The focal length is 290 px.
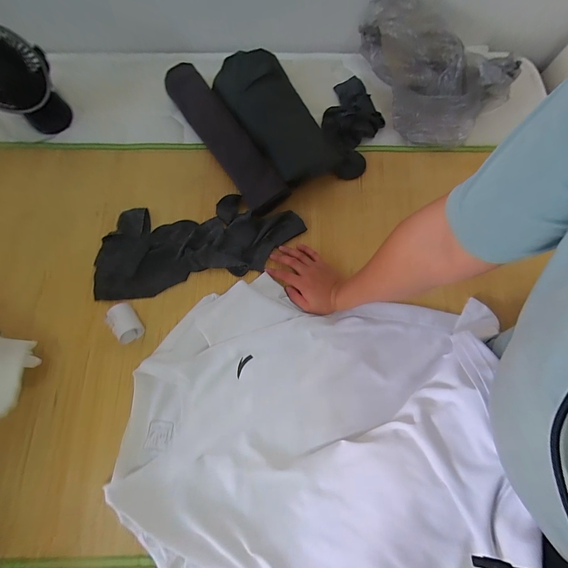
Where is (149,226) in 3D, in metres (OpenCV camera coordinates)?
(-0.272, -0.116, 0.582)

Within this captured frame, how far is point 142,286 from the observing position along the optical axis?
54.0cm

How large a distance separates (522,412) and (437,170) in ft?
1.668

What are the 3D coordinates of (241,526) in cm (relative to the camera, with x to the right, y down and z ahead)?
(-6.3, 35.9, 42.5)

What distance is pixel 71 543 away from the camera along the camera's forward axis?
1.424ft

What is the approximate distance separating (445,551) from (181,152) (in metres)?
0.790

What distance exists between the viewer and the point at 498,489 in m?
0.331

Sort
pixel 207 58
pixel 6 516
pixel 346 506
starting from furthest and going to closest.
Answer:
pixel 207 58 → pixel 6 516 → pixel 346 506

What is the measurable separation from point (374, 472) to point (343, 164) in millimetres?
560

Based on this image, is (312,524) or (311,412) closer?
(312,524)

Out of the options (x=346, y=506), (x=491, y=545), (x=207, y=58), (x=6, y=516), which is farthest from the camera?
(x=207, y=58)

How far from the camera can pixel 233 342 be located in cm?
50.5

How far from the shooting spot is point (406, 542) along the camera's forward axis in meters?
0.353

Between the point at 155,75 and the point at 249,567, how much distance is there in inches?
39.04

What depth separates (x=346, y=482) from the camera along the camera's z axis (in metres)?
0.414

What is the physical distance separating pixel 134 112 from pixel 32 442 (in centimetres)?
67.7

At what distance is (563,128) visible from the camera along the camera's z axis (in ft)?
0.649

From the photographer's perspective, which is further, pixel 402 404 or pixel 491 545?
pixel 402 404

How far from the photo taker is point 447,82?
626 millimetres

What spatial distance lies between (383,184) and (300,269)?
0.909ft

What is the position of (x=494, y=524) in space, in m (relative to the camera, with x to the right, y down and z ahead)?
(0.243, 0.278, 0.333)

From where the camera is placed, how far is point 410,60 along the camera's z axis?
67.5 centimetres

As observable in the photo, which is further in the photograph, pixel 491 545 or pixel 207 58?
pixel 207 58
